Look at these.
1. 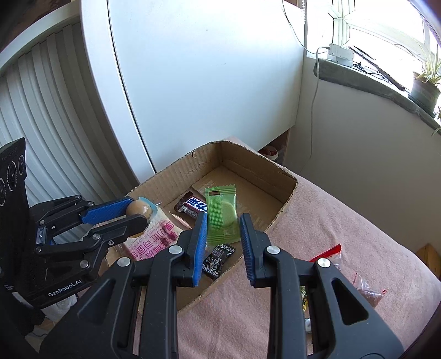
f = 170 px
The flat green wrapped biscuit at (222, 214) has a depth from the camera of 12.2 cm.
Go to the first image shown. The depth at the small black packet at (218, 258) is 20.1 cm.
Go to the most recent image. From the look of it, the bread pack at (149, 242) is 19.2 cm from the camera.
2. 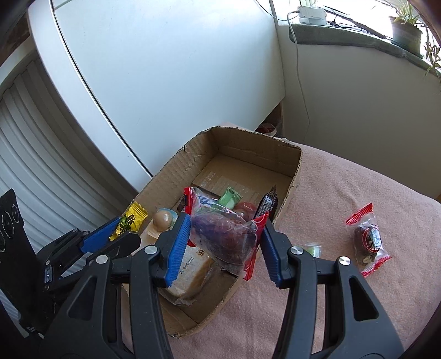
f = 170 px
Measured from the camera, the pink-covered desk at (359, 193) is 19.0 cm away.
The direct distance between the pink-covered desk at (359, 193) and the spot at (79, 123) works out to 41.2 cm.
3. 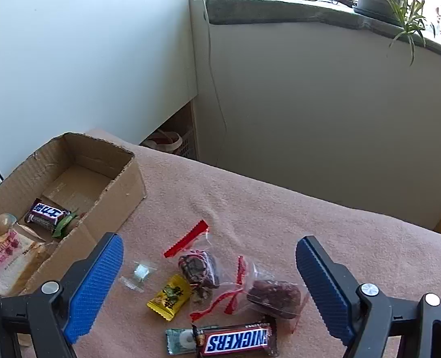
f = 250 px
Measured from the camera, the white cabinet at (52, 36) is 29.6 cm away.
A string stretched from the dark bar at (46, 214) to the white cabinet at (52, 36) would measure 29.3 cm.
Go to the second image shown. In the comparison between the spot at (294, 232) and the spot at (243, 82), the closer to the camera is the spot at (294, 232).
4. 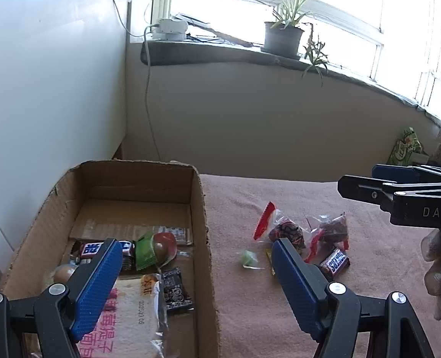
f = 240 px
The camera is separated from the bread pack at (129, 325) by 14.1 cm.
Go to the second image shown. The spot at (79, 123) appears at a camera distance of 16.7 cm.
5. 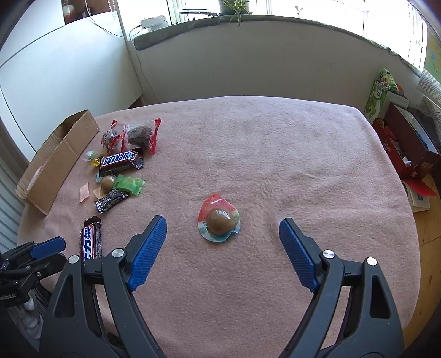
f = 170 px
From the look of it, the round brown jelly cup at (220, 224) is 14.7 cm from the camera.
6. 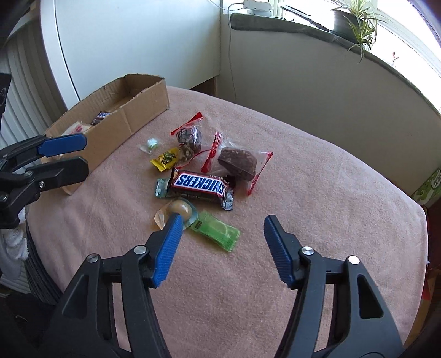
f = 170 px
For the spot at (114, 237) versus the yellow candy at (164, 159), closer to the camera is the spot at (114, 237).
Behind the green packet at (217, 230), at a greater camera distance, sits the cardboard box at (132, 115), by 7.4 cm.
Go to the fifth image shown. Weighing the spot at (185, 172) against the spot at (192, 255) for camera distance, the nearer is the spot at (192, 255).
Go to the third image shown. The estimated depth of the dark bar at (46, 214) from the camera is 25.8 cm.
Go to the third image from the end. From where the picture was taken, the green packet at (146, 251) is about 22.4 cm away.
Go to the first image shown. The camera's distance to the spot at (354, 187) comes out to 56.1 cm.
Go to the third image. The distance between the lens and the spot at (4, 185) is 24.9 cm.
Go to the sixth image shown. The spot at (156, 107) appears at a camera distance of 27.6 cm.
